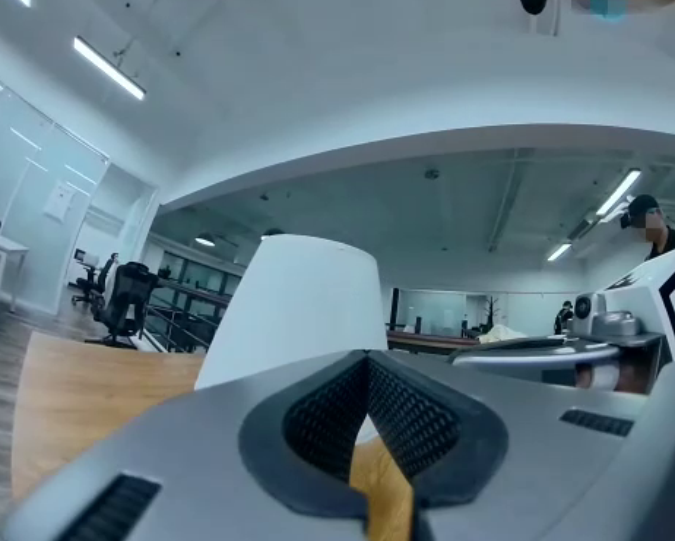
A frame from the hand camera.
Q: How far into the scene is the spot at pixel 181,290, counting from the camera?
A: 79.7 in
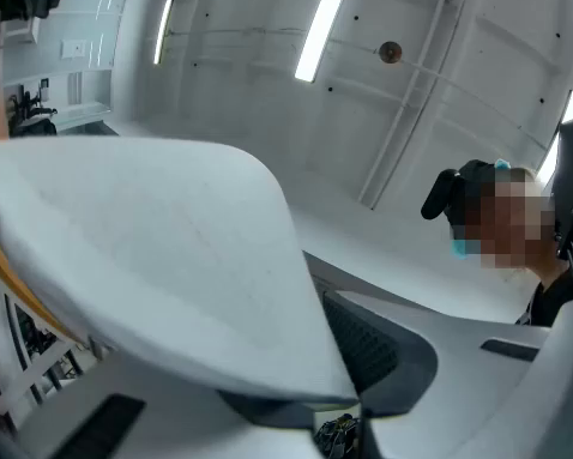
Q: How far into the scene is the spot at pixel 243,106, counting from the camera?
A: 98.3 in
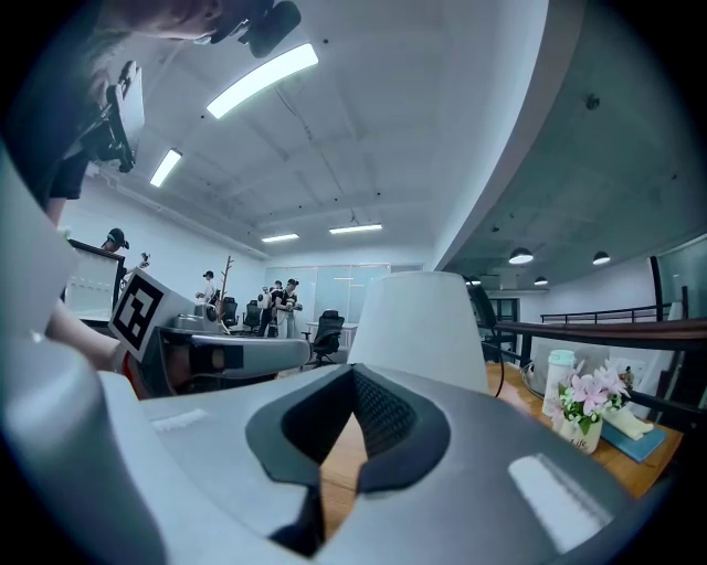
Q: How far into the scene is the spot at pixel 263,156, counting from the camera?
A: 92.7 in
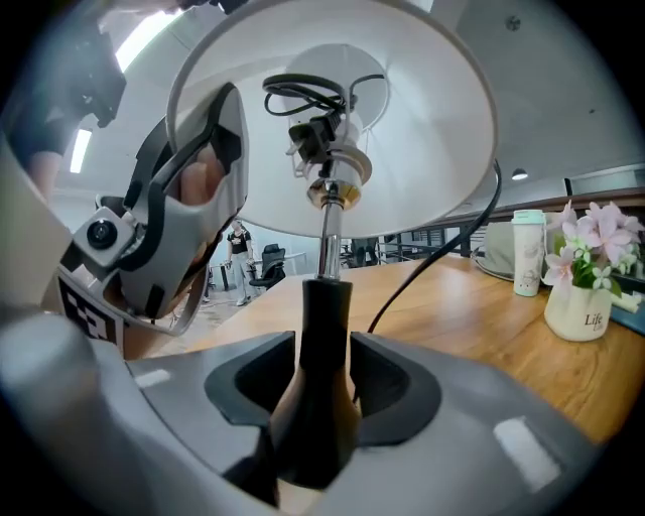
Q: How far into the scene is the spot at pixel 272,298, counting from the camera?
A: 19.4 in
